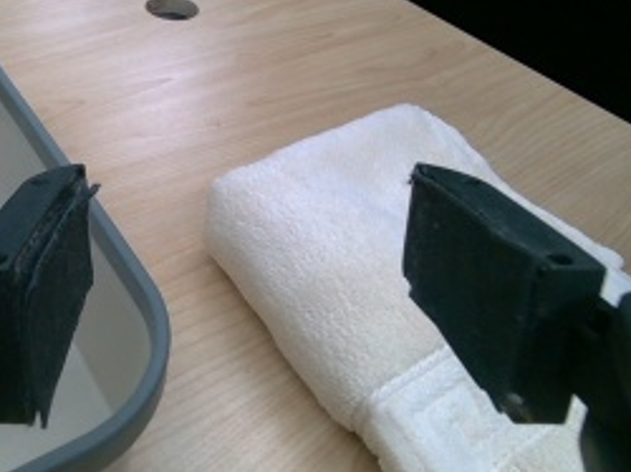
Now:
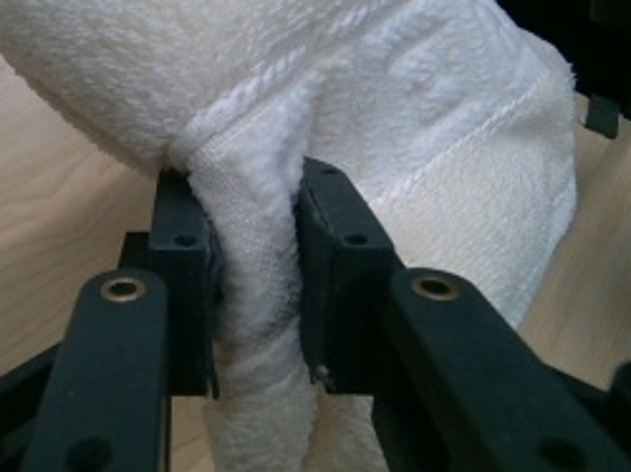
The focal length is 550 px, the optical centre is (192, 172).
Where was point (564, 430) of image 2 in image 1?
on the gripper
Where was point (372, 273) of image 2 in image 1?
on the gripper
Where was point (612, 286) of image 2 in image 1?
out of view
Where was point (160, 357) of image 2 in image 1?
on the gripper
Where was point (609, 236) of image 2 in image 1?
out of view
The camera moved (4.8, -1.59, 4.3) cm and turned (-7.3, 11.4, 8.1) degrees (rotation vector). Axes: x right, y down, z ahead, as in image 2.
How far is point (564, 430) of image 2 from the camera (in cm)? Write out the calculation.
Match in image 1: it moves with the camera, so can't triangulate
Depth ≈ 4.8 cm
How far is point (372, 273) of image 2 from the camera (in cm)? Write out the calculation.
Match in image 1: it moves with the camera, so can't triangulate
Depth ≈ 7.6 cm
